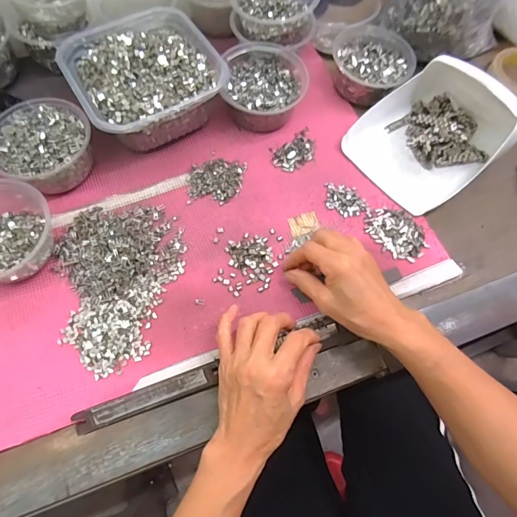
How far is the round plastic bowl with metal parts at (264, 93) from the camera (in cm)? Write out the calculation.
Endpoints: (264, 42), (264, 132)
Real size ≈ 12.0 cm
Apparent size = 132 - 42 = 90 px
Focal length ≈ 380 px
Depth = focal length * real size / apparent size = 380 * 12.0 / 90 = 50.7 cm
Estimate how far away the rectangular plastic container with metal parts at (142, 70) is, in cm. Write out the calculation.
Endpoints: (81, 106), (211, 44)
Real size ≈ 18.9 cm
Apparent size = sqrt((211 - 81)^2 + (106 - 44)^2) = 144 px
Depth = focal length * real size / apparent size = 380 * 18.9 / 144 = 49.9 cm
